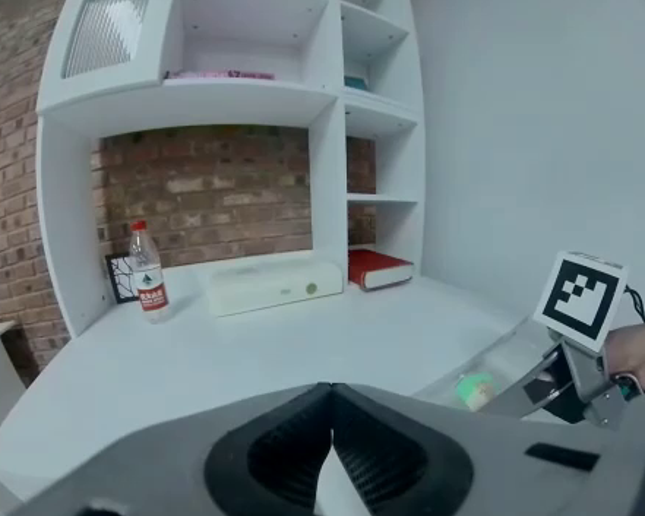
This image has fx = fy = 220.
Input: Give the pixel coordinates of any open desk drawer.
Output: I can't tell, because I don't see any open desk drawer.
